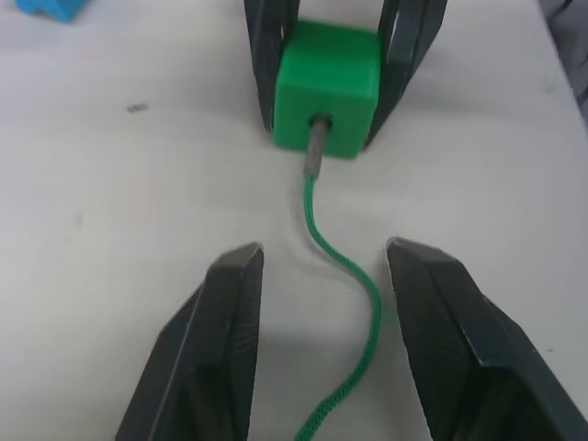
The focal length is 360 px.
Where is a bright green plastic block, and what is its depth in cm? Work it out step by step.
Pixel: (329, 68)
Edge pixels: (277, 80), (377, 98)
Size in pixels = √((377 − 277)² + (98 − 80)²) = 102 px
Actual size ≈ 2.8 cm
Distance from the camera = focal length × actual size / size in pixels = 360 × 2.8 / 102 = 9.9 cm
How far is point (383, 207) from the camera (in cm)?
11.4
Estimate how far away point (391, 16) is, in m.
0.103
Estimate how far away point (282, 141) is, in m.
0.119
